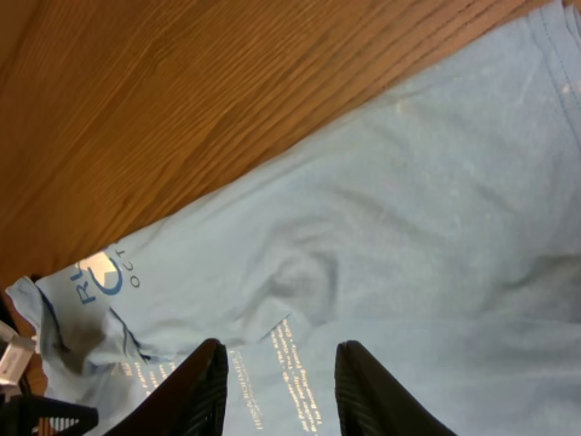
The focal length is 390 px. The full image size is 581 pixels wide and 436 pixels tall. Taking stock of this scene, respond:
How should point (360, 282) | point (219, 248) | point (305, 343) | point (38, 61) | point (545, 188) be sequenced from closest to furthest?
point (545, 188), point (360, 282), point (305, 343), point (219, 248), point (38, 61)

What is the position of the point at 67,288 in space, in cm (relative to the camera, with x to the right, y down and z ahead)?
(-29.2, 9.3, 50.3)

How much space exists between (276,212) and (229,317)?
0.381ft

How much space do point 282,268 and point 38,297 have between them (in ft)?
1.347

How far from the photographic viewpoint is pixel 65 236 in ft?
1.603

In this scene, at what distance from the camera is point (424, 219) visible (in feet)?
0.859

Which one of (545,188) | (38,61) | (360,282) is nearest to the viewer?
(545,188)

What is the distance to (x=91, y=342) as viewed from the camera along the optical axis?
49.1 cm

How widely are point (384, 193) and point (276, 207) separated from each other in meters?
0.090

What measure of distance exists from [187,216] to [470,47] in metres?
0.267

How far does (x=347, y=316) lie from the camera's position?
0.302 metres

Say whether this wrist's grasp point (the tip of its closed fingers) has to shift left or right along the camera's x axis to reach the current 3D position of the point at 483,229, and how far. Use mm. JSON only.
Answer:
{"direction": "right", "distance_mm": 122}

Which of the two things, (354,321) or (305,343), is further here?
(305,343)

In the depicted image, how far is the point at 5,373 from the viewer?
37.0 cm

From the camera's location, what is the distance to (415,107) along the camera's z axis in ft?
0.831

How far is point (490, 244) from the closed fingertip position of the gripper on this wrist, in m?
0.196

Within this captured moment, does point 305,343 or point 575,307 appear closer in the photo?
point 575,307

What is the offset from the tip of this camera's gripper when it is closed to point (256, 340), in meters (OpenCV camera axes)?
(-0.028, 0.076, 0.258)

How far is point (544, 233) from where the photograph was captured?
22.9cm

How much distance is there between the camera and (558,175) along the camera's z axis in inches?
8.71

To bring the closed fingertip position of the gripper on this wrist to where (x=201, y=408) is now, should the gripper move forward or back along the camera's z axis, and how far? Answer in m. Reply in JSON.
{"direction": "back", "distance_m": 0.021}

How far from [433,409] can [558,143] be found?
0.191 m

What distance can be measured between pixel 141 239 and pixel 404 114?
11.58 inches

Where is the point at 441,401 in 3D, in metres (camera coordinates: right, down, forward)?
(0.104, 0.127, 0.274)

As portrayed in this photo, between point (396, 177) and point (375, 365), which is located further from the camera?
point (396, 177)

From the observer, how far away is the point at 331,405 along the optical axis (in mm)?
323

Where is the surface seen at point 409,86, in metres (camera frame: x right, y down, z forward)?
(0.077, -0.085, 0.254)
